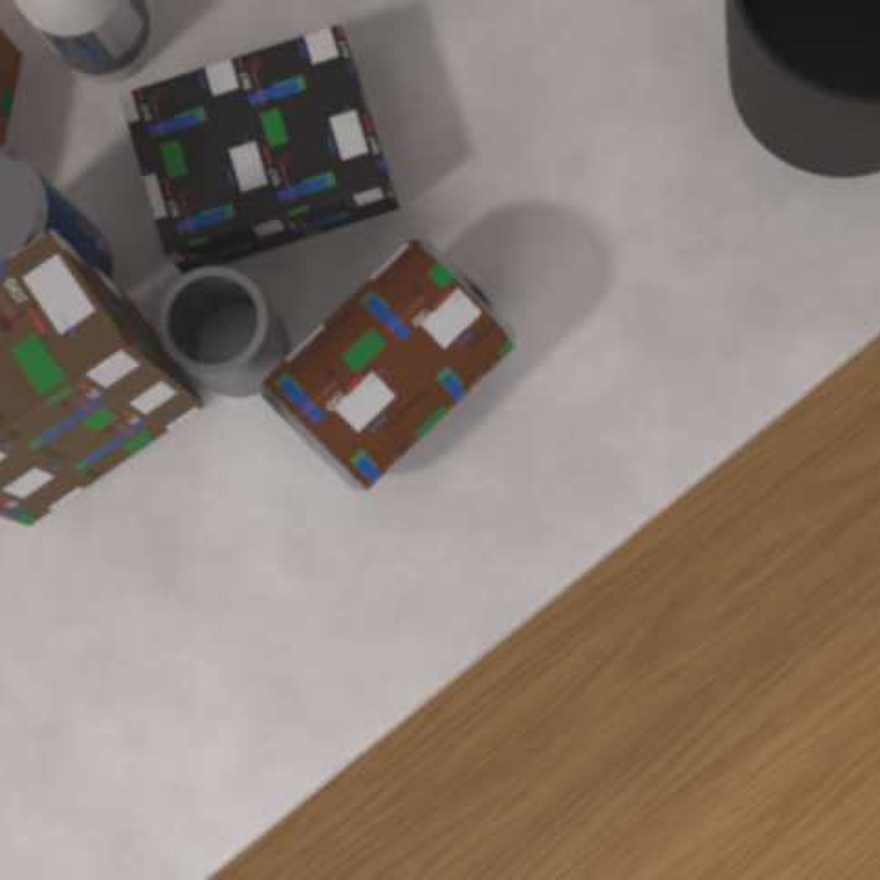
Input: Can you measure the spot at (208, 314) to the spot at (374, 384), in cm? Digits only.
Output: 12.2
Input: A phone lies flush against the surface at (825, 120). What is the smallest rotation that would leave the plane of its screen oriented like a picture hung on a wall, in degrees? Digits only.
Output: 2
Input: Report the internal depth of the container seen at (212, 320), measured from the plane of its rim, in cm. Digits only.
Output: 6.2
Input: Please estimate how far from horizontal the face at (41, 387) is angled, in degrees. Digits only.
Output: 0
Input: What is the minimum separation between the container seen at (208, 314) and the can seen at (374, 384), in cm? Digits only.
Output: 0.6
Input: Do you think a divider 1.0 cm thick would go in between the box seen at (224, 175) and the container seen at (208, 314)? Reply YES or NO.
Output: YES
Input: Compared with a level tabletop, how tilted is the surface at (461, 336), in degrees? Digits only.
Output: 36
